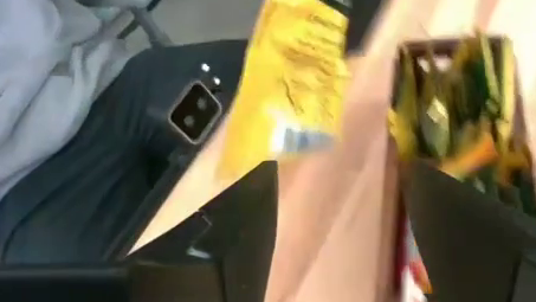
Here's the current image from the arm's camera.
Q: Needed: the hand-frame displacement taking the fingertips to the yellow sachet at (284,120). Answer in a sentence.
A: The gripper-frame move from the fingertips to the yellow sachet is 0.8 in left, 0.5 in up and 0.6 in forward.
